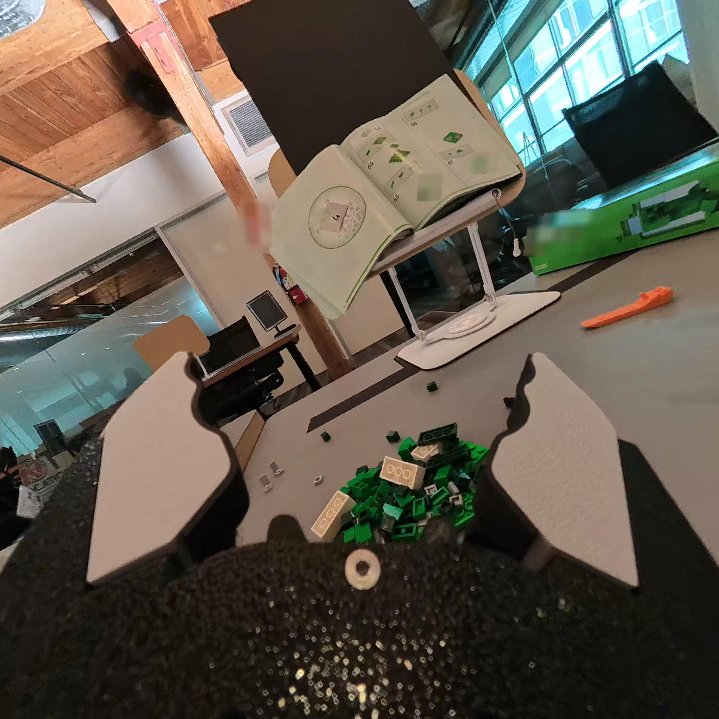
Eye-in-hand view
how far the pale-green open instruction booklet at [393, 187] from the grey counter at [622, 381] 35.3 cm.
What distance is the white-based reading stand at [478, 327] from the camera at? 45.2 cm.
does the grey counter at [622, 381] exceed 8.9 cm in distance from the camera Yes.
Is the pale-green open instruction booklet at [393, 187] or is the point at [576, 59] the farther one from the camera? The point at [576, 59].
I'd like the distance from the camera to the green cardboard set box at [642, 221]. 41.7 cm.
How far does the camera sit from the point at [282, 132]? 44.3 cm.
